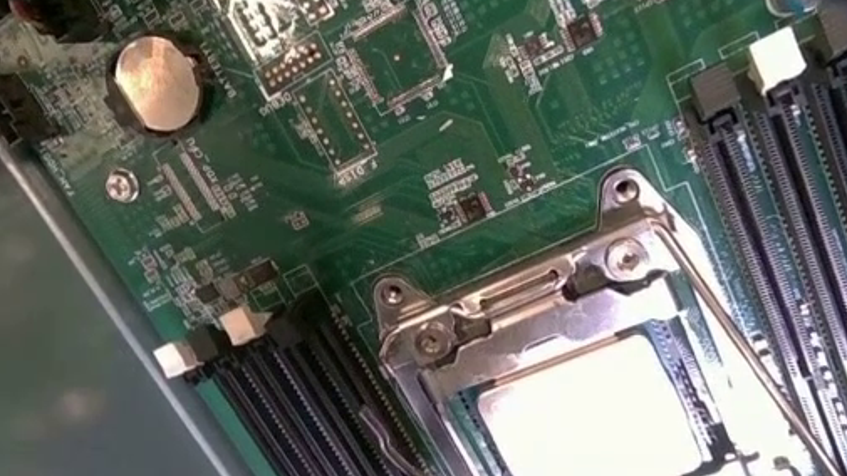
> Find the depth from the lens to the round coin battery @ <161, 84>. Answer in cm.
Around 14 centimetres.
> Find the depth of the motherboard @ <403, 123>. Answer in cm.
Around 14 centimetres.
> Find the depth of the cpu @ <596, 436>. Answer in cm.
Around 15 centimetres.
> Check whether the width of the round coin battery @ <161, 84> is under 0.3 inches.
No
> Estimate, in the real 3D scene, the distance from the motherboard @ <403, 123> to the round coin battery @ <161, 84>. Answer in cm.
That's roughly 5 centimetres.
